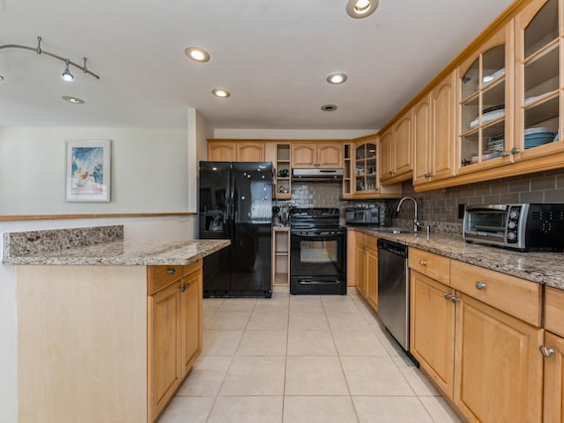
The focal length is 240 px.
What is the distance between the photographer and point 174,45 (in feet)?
6.08

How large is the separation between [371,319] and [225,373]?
1.49 metres

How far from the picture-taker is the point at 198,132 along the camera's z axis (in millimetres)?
3141

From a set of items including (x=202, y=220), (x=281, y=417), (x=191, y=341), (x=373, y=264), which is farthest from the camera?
(x=202, y=220)

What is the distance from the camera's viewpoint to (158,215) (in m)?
2.06

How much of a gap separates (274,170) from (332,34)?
77.4 inches

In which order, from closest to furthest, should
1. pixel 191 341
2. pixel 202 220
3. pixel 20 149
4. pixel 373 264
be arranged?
pixel 191 341 → pixel 373 264 → pixel 202 220 → pixel 20 149

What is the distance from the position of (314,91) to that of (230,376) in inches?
102

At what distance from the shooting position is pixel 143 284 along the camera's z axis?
1.11 meters

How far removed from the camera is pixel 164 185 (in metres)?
3.95

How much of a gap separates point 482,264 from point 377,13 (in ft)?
5.10

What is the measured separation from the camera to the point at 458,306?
117 centimetres

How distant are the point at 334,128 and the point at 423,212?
1795 mm

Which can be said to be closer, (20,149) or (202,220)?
(202,220)

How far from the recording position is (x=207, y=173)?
3.05m

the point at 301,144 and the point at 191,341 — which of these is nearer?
the point at 191,341

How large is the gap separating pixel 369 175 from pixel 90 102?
11.9 ft

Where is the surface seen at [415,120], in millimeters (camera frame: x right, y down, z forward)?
(1329, -899, 2310)

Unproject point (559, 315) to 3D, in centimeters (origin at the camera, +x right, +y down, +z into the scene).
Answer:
(87, 32, 70)

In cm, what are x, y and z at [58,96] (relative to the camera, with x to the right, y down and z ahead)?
(-252, -130, 289)

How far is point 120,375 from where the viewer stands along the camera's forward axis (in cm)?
113

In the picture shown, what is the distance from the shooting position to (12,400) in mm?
1143

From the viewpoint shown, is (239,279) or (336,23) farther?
(239,279)
